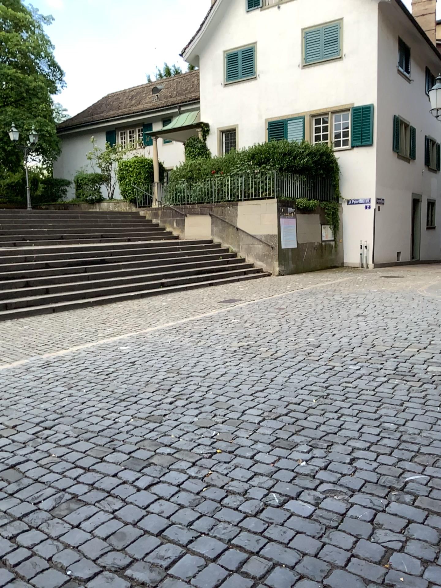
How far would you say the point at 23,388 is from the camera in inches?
186

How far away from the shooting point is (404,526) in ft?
7.57

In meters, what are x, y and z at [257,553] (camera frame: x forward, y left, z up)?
(2.15, -0.16, -1.15)

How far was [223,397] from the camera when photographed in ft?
13.6

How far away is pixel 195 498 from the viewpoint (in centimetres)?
262

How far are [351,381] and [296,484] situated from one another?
1862mm

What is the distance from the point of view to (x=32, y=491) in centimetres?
281

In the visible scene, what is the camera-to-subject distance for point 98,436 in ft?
11.5

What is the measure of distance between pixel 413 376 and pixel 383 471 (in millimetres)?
1814

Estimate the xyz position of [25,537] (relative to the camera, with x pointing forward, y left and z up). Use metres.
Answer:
(2.37, 0.95, -1.19)

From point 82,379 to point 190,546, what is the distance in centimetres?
300

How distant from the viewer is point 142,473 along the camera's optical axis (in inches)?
115

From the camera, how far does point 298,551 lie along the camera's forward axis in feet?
7.09

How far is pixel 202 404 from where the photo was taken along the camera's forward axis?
4.02m

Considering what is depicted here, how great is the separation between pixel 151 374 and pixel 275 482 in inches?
96.3

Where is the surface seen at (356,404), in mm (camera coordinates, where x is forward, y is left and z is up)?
(3838, -1059, -881)
